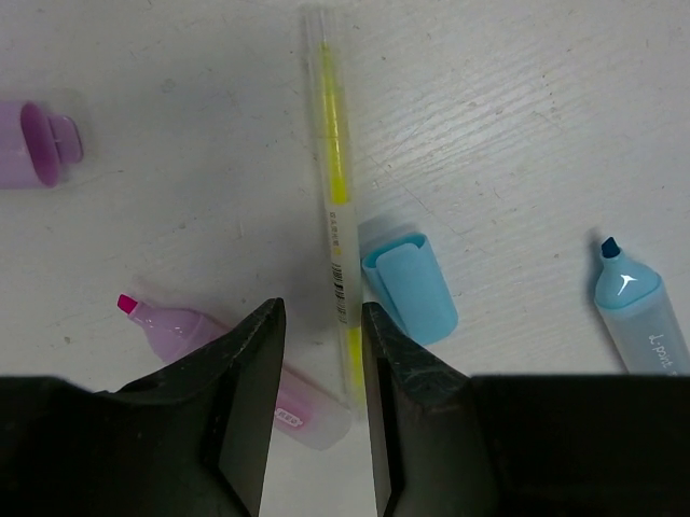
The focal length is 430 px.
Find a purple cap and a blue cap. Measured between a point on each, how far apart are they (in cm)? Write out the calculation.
Purple cap: pixel (39, 140), depth ~ 11.7 cm
Blue cap: pixel (403, 274), depth ~ 13.9 cm
Gap across the image ~ 11.1 cm
Depth gap = 13.9 - 11.7 = 2.2 cm
Distance = sqrt(gap across the image**2 + depth gap**2) = sqrt(11.1**2 + 2.2**2) = 11.3 cm
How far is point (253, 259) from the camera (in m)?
0.149
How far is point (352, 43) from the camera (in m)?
0.120
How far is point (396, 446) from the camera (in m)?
0.068
